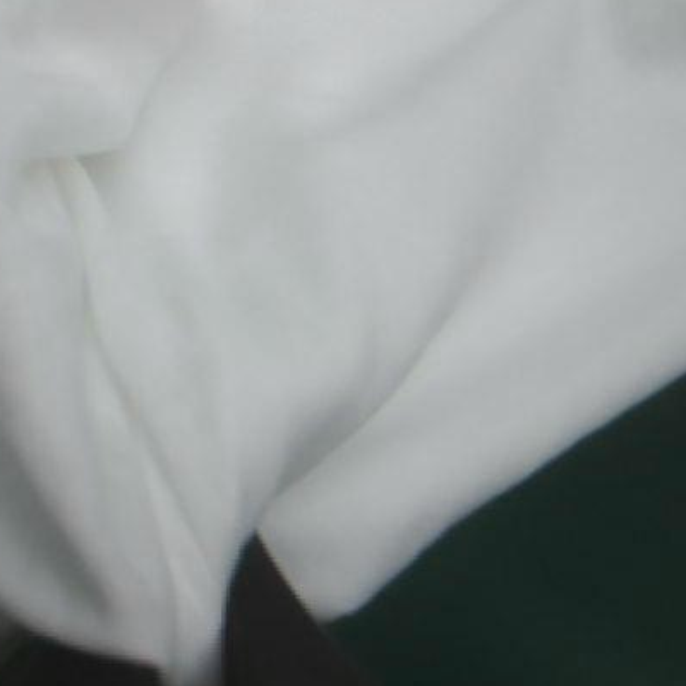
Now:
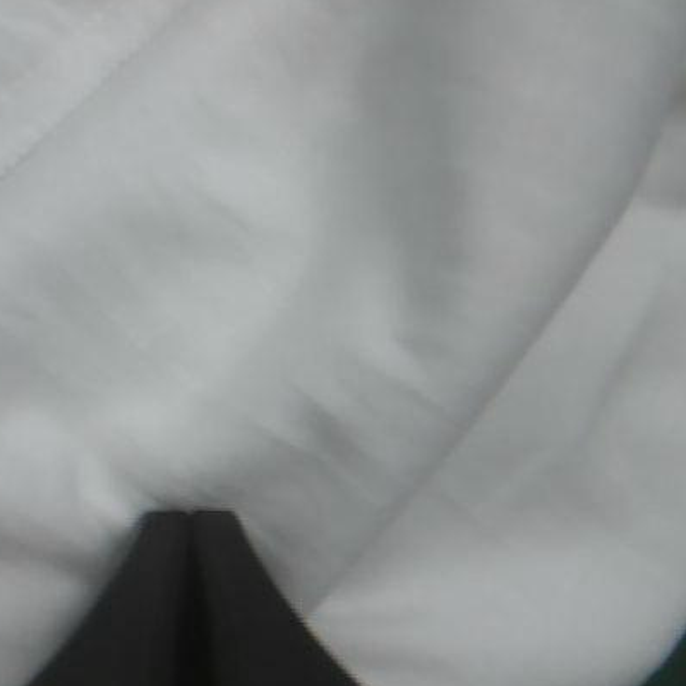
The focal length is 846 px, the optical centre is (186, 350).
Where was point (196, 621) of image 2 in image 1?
on the gripper
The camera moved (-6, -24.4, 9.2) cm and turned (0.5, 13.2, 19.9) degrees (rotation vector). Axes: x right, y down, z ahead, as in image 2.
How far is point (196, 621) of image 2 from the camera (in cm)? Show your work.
In image 1: it moves with the camera, so can't triangulate
Depth ≈ 9.8 cm
